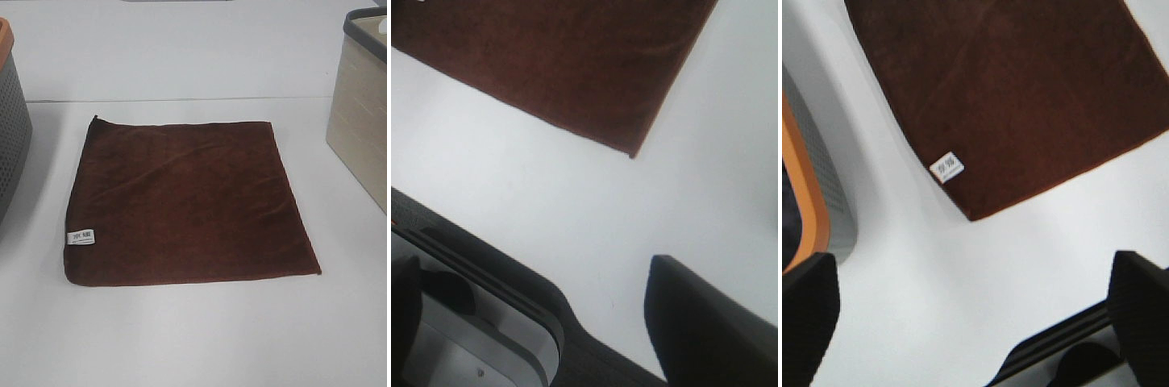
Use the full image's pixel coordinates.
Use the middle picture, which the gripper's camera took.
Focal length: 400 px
Horizontally, the towel located at (548, 57) is offset from the gripper to the right.
To bring the jaws onto the towel located at (548, 57) vertically in the wrist view, the gripper should travel 0.041 m up.
